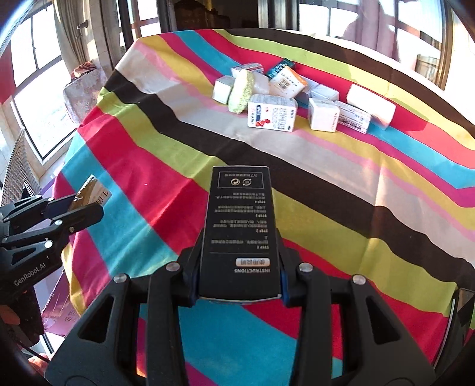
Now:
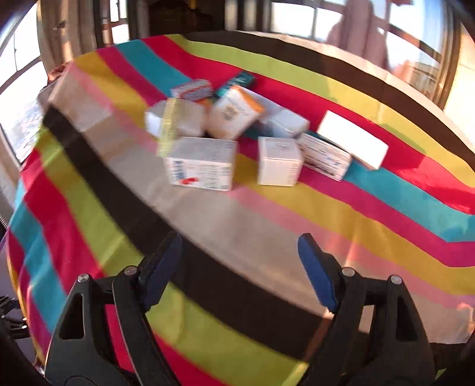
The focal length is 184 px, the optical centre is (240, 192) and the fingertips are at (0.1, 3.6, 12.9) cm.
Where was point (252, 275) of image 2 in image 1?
[322, 176]
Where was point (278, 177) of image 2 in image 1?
[325, 123]
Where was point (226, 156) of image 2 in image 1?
[292, 104]
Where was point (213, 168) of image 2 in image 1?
[285, 111]
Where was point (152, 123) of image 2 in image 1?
[217, 92]
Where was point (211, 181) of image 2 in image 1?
[280, 122]
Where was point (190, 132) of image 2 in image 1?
[261, 91]
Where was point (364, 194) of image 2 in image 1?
[384, 143]
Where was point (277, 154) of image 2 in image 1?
[324, 106]
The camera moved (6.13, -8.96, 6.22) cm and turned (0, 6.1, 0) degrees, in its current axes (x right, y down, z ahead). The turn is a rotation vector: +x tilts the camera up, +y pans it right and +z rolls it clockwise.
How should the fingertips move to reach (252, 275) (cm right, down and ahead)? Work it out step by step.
In image 1: (322, 176)
Lens distortion: too large to triangulate
Depth: about 14.4 cm
Right of the camera: about 1.0 cm
Down from the camera: about 7.0 cm
From the fingertips = (right, down, depth) - fingertips = (1.0, 7.0, 14.4) - (0.1, 3.6, 12.9) = (0.9, 3.4, 1.5) cm
If I closed now, would that point be between the fingertips? no
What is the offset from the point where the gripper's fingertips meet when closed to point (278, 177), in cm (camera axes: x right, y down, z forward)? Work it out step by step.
In image 1: (325, 123)
Lens distortion: too large to triangulate
Depth: about 19.8 cm
Right of the camera = (x - centre x) * depth / focal length = (278 - 240) * 19.8 / 184 = 4.1 cm
Down from the camera = (y - centre y) * depth / focal length = (177 - 192) * 19.8 / 184 = -1.6 cm
From the fingertips = (right, down, depth) - fingertips = (4.1, -1.6, 19.8) - (0.1, 3.6, 12.9) = (4.0, -5.2, 6.9) cm
If I closed now, would that point be between the fingertips? no
